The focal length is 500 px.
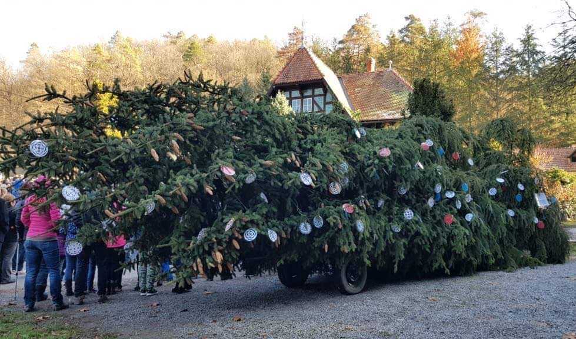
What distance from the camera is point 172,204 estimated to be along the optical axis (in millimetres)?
5090

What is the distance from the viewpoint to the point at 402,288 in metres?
7.40

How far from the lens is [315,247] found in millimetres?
6121

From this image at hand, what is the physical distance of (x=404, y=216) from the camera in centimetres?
710

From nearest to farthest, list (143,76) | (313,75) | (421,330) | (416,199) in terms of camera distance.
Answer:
(421,330), (416,199), (313,75), (143,76)

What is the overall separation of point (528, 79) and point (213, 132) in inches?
873

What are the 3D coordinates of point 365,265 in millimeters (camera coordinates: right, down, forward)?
(1063, 1318, 6941)

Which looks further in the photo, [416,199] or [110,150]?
[416,199]

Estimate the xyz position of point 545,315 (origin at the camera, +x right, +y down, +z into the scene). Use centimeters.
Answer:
(271, 153, 530)

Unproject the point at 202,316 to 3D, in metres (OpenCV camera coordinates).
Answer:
(-1.01, 1.74, 5.95)

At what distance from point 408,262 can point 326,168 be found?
2733 mm

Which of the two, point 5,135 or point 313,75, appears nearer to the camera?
point 5,135

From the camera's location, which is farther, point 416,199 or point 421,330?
point 416,199

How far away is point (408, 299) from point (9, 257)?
731 centimetres

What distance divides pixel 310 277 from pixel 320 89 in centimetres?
2053

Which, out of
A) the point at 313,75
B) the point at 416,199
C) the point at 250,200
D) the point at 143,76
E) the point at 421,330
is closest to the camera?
the point at 421,330

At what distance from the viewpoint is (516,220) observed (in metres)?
9.51

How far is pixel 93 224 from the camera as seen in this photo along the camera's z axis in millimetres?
5668

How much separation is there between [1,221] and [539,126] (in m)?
35.2

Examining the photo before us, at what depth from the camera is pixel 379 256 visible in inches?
275

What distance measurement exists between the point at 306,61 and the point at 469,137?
20379mm

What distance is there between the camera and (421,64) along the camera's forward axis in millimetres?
40156

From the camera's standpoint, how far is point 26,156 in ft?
16.6
